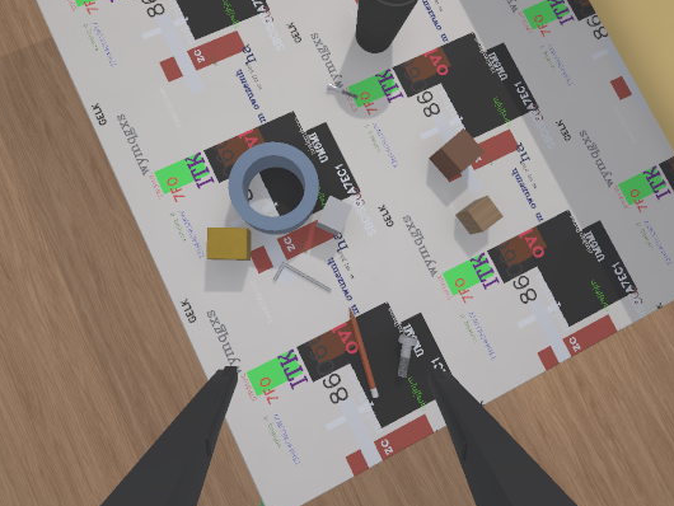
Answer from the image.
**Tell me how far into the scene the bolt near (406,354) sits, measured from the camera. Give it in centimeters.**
The scene depth at the bolt near (406,354) is 45.0 cm.

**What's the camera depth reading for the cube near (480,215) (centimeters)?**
Measured from the camera, the cube near (480,215) is 45.5 cm away.

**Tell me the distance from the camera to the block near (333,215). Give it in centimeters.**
From the lens, the block near (333,215) is about 42.5 cm away.

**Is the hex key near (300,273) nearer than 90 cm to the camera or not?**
yes

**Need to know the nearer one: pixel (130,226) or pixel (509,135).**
Of pixel (130,226) and pixel (509,135), the shallower in depth is pixel (509,135).

